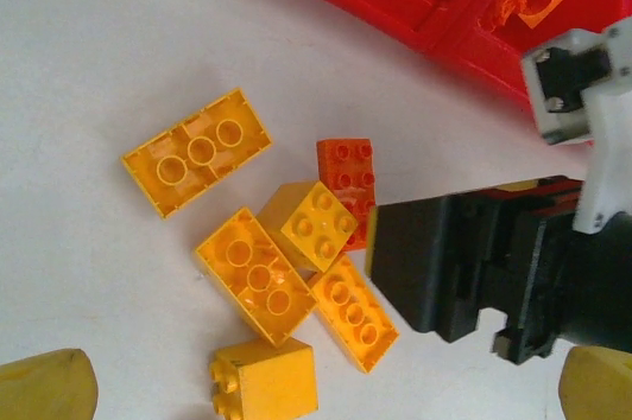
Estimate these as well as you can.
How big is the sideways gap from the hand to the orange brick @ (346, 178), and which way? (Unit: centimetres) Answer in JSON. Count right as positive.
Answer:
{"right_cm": 1.2}
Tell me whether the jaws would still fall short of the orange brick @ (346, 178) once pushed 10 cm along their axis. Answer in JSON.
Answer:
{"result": true}
